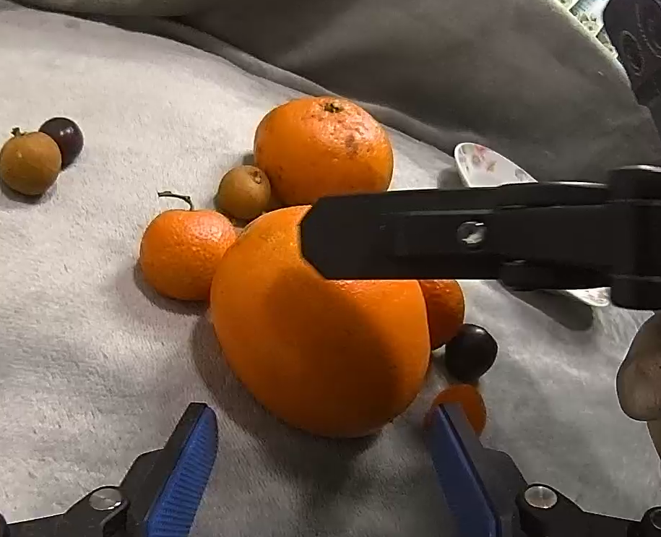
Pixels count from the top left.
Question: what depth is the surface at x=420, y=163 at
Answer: 35.1 centimeters

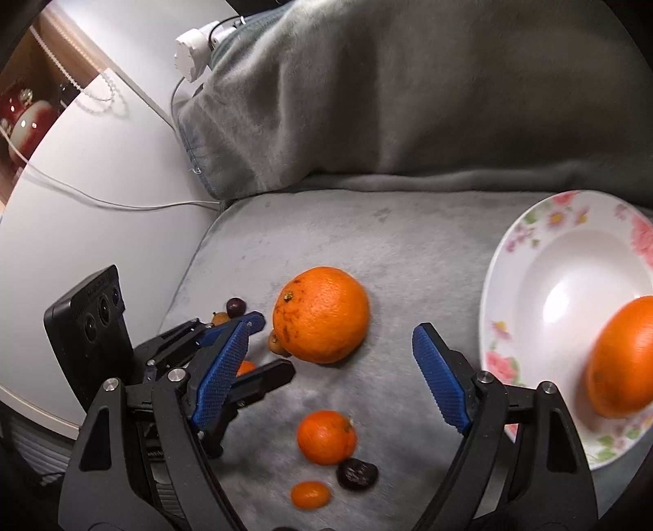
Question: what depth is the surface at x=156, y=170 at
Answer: 34.2 centimeters

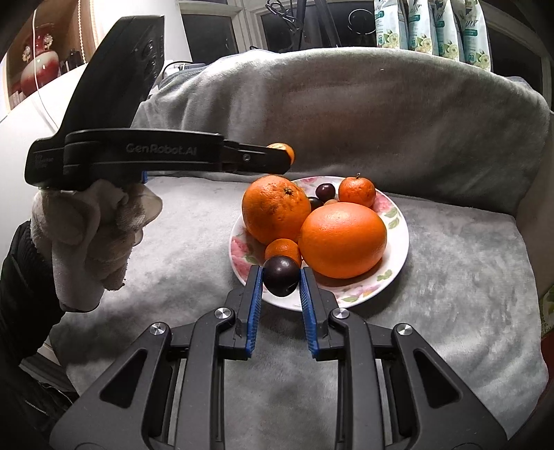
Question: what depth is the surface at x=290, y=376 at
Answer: 12.7 centimeters

